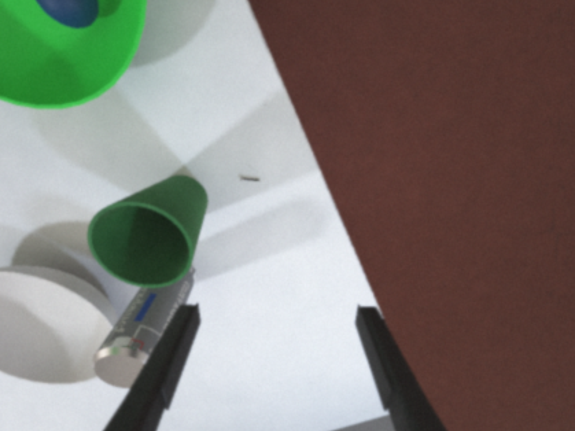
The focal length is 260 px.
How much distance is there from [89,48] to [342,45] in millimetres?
1055

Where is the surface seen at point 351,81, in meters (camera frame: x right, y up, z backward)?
(0.271, 0.564, -1.099)

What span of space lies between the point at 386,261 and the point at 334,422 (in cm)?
113.0

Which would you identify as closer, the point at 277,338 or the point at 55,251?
the point at 55,251

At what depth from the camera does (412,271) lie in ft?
5.11

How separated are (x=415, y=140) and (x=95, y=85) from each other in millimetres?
1284

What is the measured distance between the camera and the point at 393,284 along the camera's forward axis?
1596 millimetres

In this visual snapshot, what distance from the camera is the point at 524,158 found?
50.60 inches

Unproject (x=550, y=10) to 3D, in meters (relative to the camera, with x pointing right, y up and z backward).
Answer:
(1.022, 0.796, -1.029)

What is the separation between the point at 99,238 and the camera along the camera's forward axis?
19.8 cm

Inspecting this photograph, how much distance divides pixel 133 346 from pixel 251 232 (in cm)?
15.9

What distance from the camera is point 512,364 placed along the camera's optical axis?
199.8 cm

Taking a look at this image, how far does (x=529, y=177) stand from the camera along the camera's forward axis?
133.1 cm

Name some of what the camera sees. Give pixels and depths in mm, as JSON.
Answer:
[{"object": "bowl", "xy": [25, 41], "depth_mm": 215}, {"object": "cup", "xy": [150, 235], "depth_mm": 253}, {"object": "can", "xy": [139, 331], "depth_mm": 219}]

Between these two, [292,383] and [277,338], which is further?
[292,383]

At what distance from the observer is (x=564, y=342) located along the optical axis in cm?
191.1

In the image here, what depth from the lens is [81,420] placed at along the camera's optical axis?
0.47 meters
